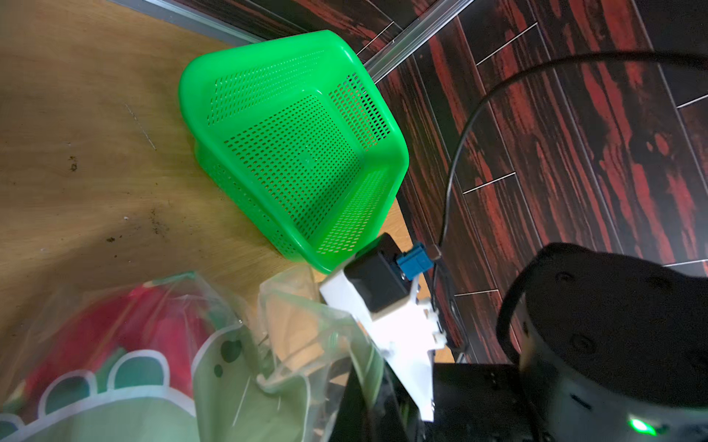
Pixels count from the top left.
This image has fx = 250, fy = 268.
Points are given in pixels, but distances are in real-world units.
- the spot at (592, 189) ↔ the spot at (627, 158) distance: 6.2 centimeters
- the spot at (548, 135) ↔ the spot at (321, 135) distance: 42.8 centimeters
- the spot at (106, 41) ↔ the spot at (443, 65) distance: 55.0 centimeters
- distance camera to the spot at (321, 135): 47.0 centimeters
